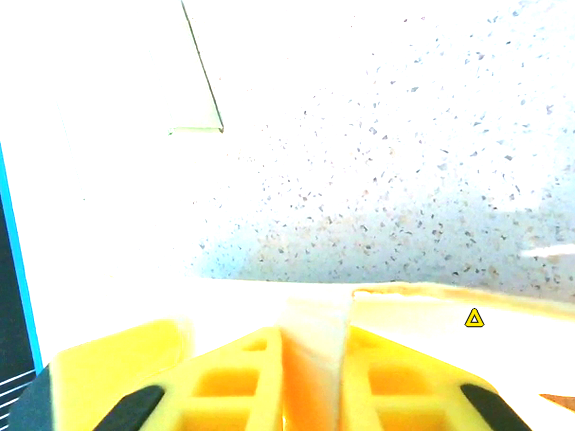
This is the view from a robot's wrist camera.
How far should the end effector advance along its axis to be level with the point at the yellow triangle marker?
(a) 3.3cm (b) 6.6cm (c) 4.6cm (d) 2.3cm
(c)
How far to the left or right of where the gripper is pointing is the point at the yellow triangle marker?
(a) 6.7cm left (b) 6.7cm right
(b)
